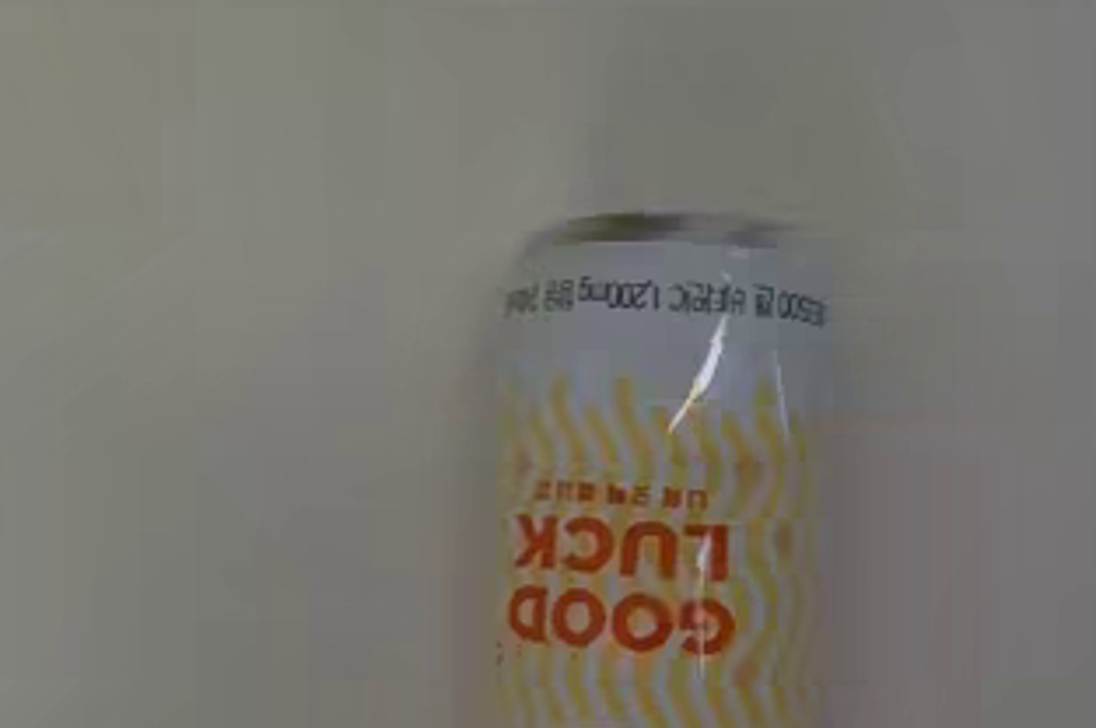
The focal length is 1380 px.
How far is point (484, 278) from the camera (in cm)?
24.8
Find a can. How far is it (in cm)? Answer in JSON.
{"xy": [642, 684], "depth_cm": 19.2}
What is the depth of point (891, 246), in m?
0.238
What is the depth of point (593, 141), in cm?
24.7
